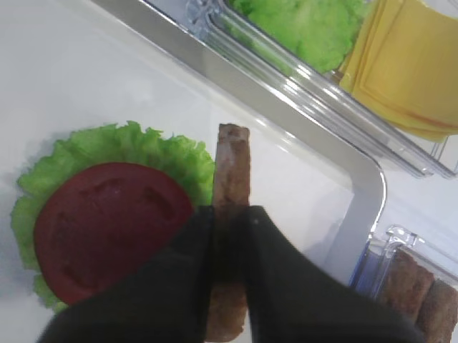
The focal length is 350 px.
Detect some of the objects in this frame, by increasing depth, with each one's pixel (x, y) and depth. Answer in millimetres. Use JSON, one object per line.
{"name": "red tomato slice", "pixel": [107, 220], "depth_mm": 189}
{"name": "clear plastic container", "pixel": [215, 22], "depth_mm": 194}
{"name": "green lettuce leaf", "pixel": [187, 161], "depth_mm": 213}
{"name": "white tray", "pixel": [74, 66], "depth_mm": 217}
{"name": "clear plastic container", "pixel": [398, 269], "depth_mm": 220}
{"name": "green lettuce leaf", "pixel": [320, 33], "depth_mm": 236}
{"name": "yellow cheese slice", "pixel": [434, 136], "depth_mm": 244}
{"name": "yellow cheese slice", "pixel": [349, 68], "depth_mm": 245}
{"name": "yellow cheese slice", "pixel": [414, 71], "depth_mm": 250}
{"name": "yellow cheese slice", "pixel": [388, 10], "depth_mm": 255}

